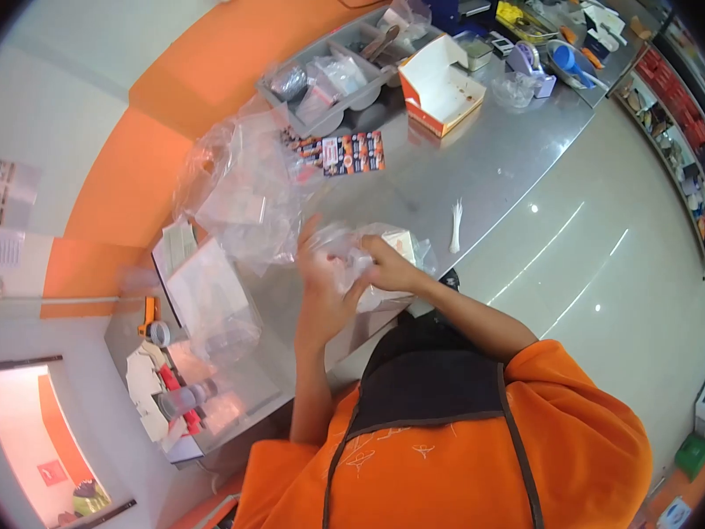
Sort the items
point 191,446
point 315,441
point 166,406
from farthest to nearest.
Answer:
point 191,446
point 166,406
point 315,441

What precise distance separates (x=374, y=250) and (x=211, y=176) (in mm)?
588

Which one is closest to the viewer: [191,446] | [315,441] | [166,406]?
[315,441]

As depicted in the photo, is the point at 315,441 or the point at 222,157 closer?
the point at 315,441

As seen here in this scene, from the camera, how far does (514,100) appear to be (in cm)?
52.6

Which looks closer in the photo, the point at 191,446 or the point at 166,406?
the point at 166,406

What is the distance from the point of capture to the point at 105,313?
0.859 meters

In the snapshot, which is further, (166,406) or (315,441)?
(166,406)

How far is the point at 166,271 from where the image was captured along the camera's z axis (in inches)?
28.63

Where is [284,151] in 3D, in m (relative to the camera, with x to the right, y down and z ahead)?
(-0.168, -0.283, 0.628)

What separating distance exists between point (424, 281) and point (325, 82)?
0.531 meters

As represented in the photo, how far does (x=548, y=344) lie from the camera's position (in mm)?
312

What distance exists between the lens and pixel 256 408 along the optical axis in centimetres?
65.0

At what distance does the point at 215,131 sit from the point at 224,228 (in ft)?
0.904

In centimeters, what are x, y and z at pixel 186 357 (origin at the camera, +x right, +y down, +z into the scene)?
(-52.6, 29.1, 70.9)

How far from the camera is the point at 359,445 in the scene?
0.754 ft

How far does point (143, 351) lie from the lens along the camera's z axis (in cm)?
71.8

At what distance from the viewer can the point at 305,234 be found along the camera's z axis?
1.131 feet

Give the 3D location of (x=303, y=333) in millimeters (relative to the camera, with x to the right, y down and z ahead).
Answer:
(-64, 90, 344)

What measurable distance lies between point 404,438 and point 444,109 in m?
0.698

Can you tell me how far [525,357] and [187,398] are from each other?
2.700ft

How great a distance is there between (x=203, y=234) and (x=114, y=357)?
0.784 meters

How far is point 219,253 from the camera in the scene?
65.6cm
